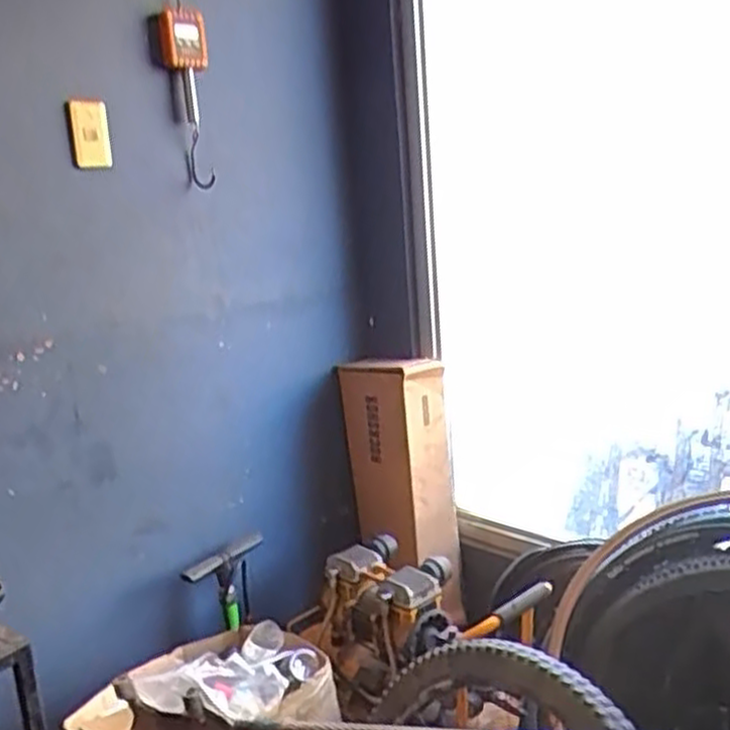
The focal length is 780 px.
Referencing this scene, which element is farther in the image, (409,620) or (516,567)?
(516,567)

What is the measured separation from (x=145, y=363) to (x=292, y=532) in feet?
1.828

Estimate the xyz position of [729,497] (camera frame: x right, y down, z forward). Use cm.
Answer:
(61.1, 22.2, 130.9)

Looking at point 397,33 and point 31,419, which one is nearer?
point 31,419

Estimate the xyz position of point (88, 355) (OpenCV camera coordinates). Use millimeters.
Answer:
(-517, -18, 1458)

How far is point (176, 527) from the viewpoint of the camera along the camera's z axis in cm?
159.7

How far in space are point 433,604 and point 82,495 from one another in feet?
2.321

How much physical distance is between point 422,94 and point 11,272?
960 millimetres

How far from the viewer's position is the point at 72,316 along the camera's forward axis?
145.6 cm

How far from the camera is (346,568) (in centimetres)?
165.1

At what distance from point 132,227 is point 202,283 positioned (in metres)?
0.182

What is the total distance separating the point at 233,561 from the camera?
1.627m

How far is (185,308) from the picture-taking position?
1.614 metres

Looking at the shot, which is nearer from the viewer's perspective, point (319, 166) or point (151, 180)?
point (151, 180)

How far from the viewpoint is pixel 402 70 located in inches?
68.55

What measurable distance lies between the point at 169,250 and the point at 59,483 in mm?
499

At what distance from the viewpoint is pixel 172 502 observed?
1.597 meters

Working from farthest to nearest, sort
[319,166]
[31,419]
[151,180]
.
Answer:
[319,166]
[151,180]
[31,419]

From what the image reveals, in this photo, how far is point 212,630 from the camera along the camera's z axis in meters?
1.634

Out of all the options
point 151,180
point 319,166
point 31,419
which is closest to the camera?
point 31,419

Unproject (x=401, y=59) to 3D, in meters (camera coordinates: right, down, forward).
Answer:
(0.082, -0.677, 1.732)

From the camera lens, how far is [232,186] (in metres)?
1.614

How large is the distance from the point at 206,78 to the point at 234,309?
0.468m
